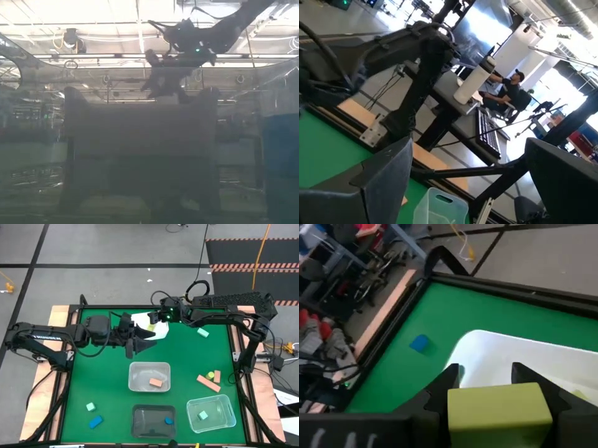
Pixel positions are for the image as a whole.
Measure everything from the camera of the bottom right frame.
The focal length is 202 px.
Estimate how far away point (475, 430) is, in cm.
6.1
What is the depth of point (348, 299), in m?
3.196
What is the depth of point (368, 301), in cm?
303.5
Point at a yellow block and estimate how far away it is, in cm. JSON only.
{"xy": [499, 407], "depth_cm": 6.4}
